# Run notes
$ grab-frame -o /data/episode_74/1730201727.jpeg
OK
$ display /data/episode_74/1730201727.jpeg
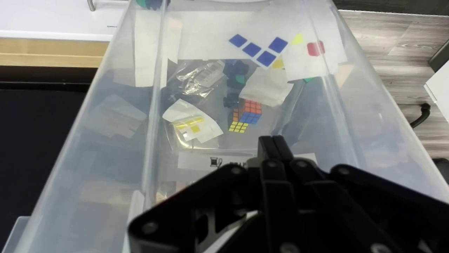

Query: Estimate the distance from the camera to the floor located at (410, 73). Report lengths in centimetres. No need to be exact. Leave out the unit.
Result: 175
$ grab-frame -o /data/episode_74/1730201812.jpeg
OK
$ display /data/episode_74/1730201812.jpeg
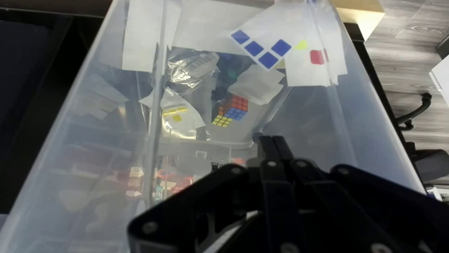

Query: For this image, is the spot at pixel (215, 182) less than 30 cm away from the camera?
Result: yes
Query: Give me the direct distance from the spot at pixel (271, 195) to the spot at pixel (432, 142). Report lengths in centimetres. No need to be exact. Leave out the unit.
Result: 317
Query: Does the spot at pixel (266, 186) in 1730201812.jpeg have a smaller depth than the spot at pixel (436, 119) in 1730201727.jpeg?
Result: yes
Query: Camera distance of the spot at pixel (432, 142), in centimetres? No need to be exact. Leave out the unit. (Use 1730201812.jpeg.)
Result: 254
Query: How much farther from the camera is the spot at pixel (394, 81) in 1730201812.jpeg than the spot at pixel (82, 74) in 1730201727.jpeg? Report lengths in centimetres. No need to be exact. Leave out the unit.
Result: 142
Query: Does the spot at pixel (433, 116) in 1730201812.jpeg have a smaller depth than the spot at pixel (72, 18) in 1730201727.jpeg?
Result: no
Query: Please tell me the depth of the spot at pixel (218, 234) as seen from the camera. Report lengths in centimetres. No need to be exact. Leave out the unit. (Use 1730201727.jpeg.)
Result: 11
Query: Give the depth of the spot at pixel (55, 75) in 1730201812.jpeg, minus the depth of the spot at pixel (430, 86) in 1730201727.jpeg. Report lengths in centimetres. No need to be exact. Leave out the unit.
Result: -135
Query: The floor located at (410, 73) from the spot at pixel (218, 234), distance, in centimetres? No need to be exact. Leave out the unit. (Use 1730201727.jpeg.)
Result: 210
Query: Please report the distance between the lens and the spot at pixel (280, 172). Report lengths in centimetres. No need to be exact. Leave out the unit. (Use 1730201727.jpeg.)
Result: 12
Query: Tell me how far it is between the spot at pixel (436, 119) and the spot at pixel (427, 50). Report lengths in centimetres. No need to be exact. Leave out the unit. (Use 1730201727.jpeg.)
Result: 86
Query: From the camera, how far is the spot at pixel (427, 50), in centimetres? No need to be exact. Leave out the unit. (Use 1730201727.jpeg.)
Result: 158
